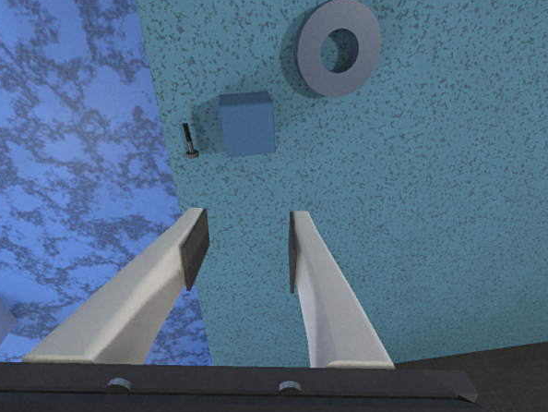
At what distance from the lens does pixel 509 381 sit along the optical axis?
536 millimetres

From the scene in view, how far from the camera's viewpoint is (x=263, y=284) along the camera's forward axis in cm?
39.6

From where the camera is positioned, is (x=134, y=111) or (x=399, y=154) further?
(x=134, y=111)

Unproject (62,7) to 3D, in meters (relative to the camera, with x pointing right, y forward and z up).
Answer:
(-0.606, 0.856, 0.567)

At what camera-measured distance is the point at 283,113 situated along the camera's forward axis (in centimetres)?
27.3

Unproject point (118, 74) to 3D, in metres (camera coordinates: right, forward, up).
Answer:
(-0.504, 0.961, 0.426)

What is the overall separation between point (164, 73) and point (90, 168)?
1.062 metres

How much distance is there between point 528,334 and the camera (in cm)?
57.6

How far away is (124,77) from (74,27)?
0.560 ft

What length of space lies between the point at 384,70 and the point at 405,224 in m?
0.194

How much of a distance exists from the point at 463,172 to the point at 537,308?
15.85 inches

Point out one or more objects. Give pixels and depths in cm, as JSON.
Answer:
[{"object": "bolt", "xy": [191, 151], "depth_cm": 27.4}, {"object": "block", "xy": [247, 123], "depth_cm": 23.2}]

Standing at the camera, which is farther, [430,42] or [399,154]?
[399,154]

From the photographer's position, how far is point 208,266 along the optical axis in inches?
14.40

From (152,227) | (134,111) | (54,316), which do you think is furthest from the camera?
(54,316)

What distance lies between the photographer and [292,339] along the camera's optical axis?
1.562 feet

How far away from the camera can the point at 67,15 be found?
0.867 m

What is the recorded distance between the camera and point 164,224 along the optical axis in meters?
1.294
